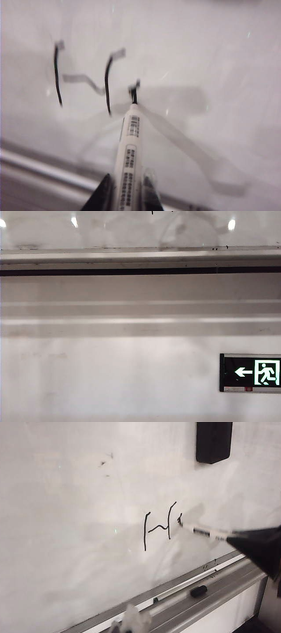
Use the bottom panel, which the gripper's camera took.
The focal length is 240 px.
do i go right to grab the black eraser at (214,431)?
Yes
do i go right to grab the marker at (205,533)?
Yes
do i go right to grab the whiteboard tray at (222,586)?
Yes
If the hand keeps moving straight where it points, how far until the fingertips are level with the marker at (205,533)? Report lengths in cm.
19.6
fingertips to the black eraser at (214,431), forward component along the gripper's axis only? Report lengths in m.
0.225
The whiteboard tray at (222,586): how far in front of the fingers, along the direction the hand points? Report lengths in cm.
25.5
